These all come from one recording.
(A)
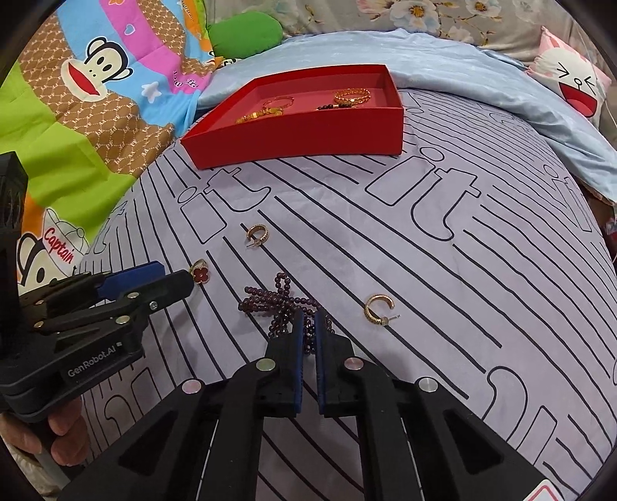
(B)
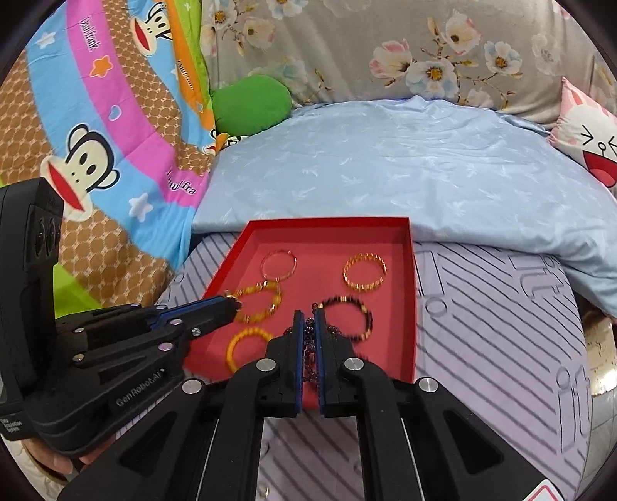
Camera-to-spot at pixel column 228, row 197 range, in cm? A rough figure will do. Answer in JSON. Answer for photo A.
{"value_cm": 22}
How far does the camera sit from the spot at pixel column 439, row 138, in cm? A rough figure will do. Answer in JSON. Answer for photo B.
{"value_cm": 51}
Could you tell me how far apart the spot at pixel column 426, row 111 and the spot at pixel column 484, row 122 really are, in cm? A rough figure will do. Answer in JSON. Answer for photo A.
{"value_cm": 9}
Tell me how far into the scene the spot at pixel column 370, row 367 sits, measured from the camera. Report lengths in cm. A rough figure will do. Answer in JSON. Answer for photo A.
{"value_cm": 8}
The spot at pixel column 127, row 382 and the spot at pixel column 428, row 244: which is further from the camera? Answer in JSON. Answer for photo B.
{"value": "spot at pixel column 428, row 244"}
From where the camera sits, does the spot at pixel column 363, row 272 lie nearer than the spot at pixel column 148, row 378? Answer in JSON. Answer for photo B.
{"value": false}
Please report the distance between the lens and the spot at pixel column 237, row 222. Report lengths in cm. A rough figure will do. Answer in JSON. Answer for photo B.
{"value_cm": 40}
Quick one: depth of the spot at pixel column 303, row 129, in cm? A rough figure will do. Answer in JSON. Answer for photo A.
{"value_cm": 20}
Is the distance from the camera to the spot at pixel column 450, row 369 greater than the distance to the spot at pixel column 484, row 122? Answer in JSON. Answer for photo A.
{"value": false}
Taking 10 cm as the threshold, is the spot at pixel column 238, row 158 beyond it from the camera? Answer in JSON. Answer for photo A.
{"value": true}
